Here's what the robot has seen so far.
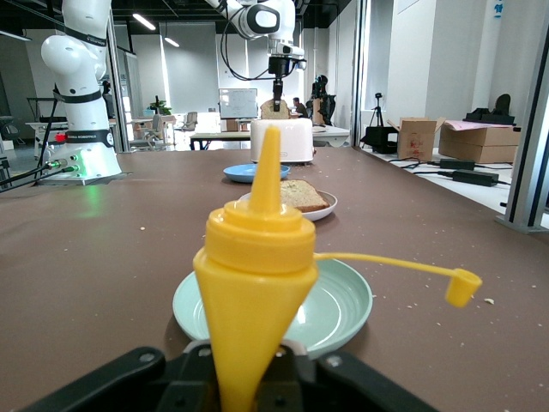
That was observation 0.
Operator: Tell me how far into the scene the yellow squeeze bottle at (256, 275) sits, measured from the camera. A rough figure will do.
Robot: 102 millimetres
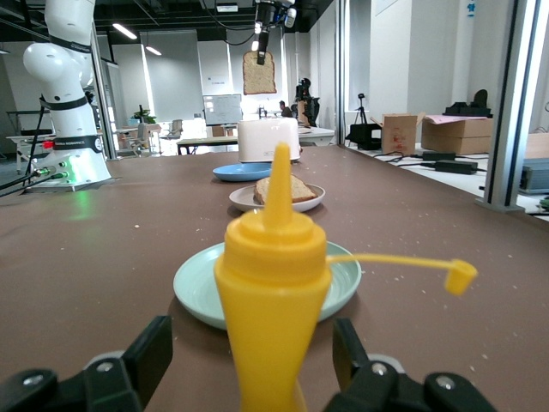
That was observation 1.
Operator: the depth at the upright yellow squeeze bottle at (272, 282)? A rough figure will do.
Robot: 111 millimetres
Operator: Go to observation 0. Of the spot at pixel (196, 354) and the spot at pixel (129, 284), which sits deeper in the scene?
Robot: the spot at pixel (129, 284)
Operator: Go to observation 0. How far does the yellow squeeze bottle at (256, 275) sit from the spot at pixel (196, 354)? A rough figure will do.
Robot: 42 millimetres
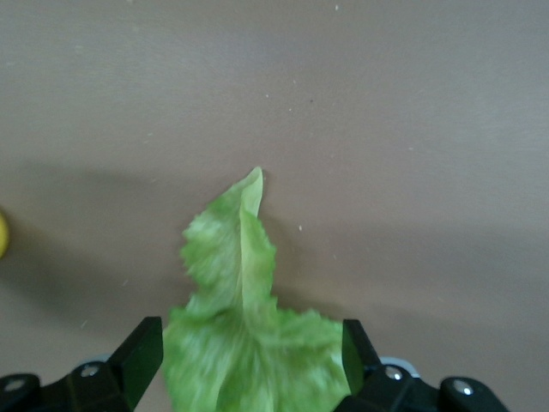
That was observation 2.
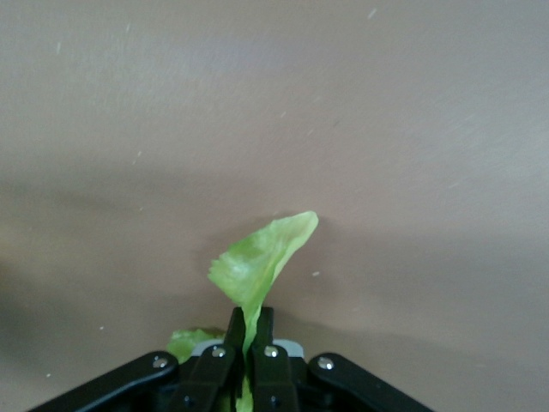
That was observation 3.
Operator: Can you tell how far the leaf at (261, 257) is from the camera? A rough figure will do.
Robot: 152 millimetres
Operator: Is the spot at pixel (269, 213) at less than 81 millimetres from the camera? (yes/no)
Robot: no
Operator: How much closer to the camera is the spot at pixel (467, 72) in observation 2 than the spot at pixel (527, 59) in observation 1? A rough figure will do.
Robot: 345 millimetres
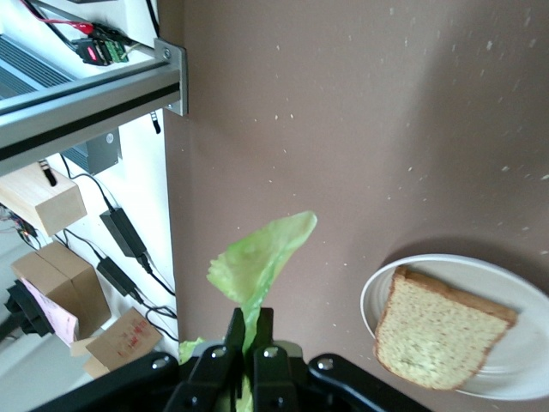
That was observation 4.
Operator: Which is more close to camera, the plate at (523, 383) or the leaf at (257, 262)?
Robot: the leaf
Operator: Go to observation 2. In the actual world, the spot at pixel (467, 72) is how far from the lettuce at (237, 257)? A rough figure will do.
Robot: 159 millimetres
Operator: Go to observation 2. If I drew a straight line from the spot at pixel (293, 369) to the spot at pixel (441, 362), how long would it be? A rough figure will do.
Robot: 88 millimetres
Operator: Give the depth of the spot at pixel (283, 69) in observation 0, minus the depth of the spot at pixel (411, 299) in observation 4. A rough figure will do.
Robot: 607 millimetres
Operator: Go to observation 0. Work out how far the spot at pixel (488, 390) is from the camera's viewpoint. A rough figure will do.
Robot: 247 millimetres
